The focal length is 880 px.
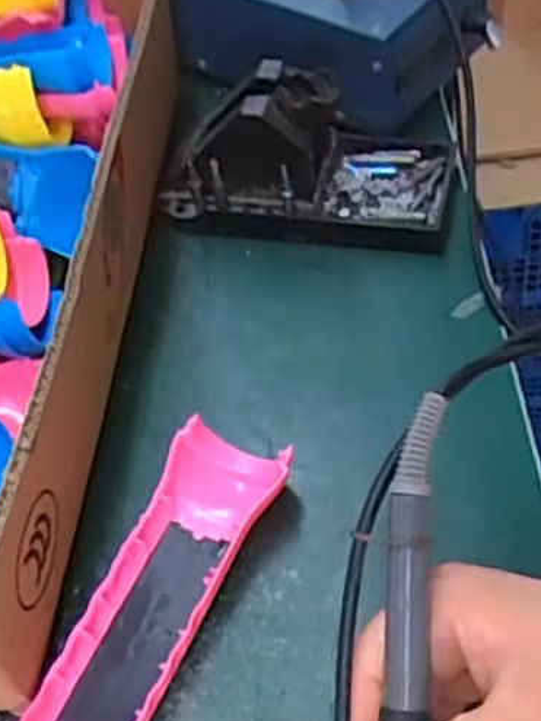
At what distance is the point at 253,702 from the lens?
330 millimetres

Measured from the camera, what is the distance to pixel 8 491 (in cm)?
30.9

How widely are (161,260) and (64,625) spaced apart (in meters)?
0.21

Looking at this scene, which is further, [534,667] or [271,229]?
[271,229]

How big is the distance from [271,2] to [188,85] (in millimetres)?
90

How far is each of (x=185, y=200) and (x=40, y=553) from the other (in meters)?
0.24

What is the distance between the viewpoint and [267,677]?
0.34m

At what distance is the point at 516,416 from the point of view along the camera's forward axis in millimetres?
390

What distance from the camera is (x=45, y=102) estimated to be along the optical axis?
0.45 m

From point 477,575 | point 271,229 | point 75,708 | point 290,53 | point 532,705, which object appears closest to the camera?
point 532,705

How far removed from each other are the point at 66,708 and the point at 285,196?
281mm

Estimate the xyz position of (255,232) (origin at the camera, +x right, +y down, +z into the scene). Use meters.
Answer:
(-0.007, -0.069, 0.496)

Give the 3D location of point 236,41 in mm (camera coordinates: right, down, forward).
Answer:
(-19, -193, 566)

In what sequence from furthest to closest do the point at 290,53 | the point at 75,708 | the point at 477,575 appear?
the point at 290,53, the point at 75,708, the point at 477,575

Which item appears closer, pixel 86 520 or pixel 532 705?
pixel 532 705

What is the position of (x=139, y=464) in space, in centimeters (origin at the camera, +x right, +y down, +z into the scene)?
(-6.1, 4.9, 41.3)

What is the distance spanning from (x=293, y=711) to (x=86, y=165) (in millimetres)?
270

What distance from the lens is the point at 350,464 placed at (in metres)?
0.40

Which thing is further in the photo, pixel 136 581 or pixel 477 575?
pixel 136 581

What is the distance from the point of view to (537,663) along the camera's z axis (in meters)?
0.25

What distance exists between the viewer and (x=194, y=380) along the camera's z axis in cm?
44.1

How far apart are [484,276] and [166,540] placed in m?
0.22

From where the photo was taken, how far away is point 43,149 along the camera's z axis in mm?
439
